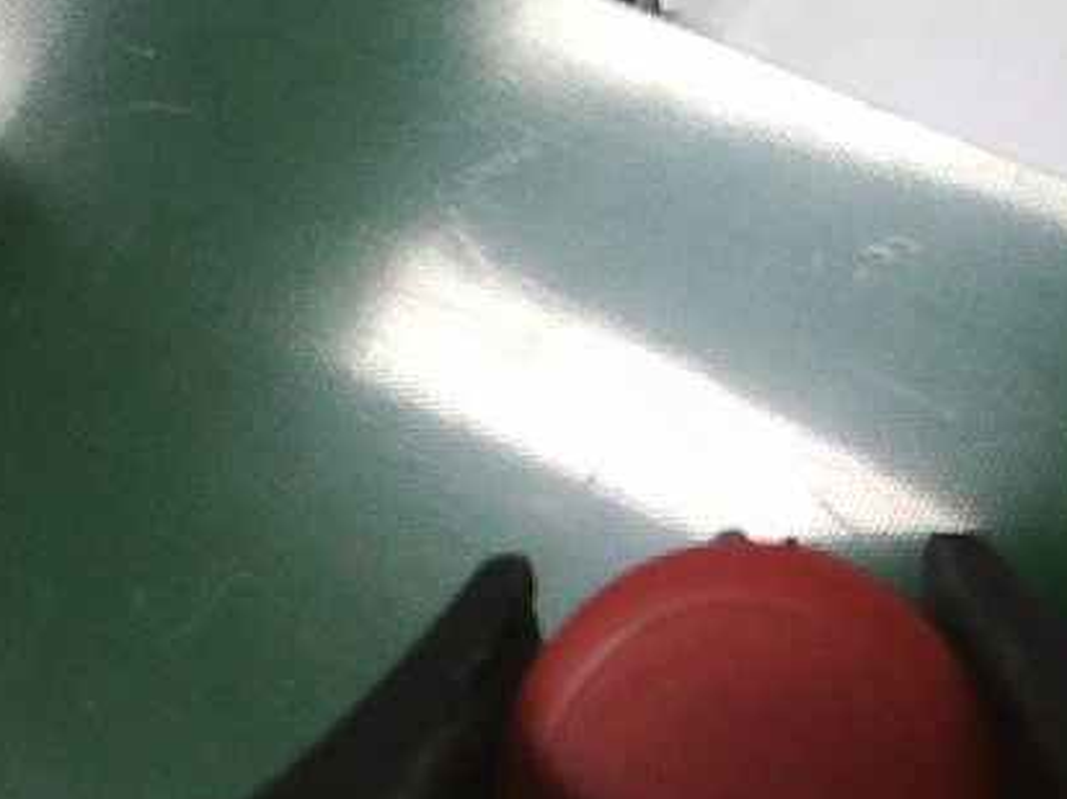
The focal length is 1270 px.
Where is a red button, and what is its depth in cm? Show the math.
Position in the image: (747, 761)
Edge pixels: (510, 744), (990, 744)
Span in pixels = 990 - 510 = 480 px
True span ≈ 3.4 cm
Depth = focal length * true span / span in pixels = 1270 * 3.4 / 480 = 9.0 cm
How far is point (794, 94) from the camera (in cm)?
18.2
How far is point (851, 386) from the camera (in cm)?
17.2
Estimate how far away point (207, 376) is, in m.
0.185
